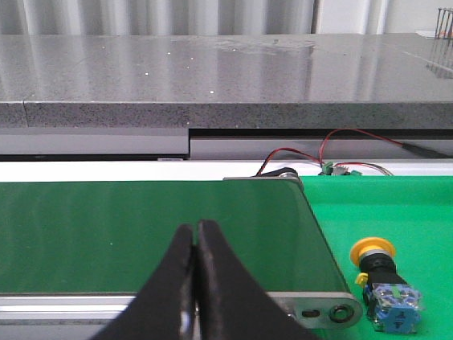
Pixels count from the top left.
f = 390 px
For alignment with the button at <382, 284>, how should the TCP move sideways and vertically in the tool frame?
Right by 5.8 inches, down by 5.8 inches
The button at <382, 284>: how far in front of the fingers, along the direction the hand points?
6.5 inches
